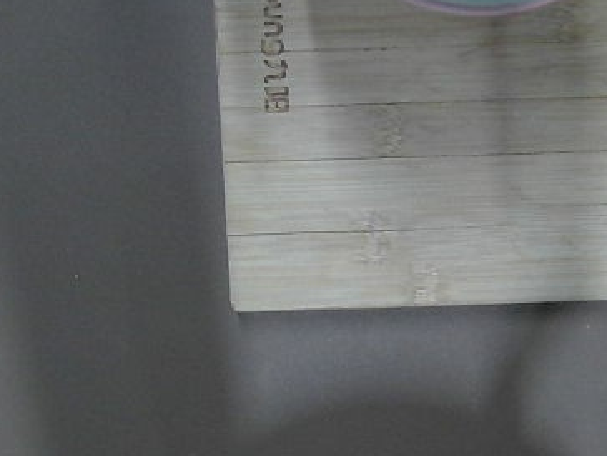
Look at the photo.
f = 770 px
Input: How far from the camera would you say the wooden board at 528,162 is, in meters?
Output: The wooden board at 528,162 sits about 0.32 meters away.
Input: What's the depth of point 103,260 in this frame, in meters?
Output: Approximately 0.35 meters.
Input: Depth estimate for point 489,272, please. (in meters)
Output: Point 489,272 sits about 0.32 meters away.
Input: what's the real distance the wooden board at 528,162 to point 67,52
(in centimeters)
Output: About 20 centimeters.
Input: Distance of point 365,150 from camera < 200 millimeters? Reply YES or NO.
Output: NO
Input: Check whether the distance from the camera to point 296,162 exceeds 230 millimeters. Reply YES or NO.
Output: YES
